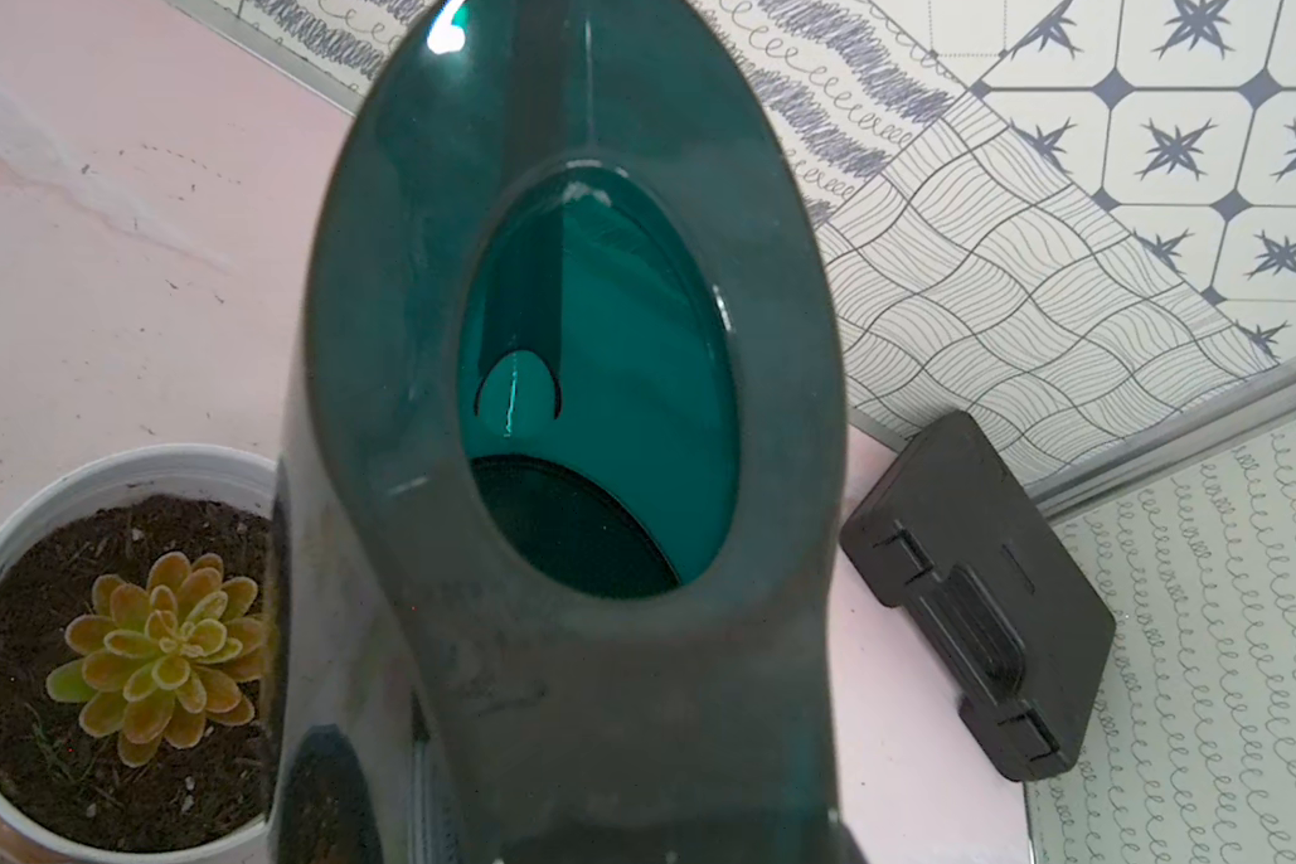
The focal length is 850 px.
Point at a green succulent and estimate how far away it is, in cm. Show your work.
Position in the image: (168, 648)
Endpoints: (132, 583), (192, 746)
Size in the image = √((192 - 132)² + (746 - 583)²) = 174 px
Actual size ≈ 5.5 cm
Distance from the camera = focal length × actual size / size in the image = 850 × 5.5 / 174 = 26.9 cm
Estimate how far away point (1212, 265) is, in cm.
63.9
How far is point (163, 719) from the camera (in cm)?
27.7
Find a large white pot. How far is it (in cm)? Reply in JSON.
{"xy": [218, 475], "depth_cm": 32.2}
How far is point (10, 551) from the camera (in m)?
0.27
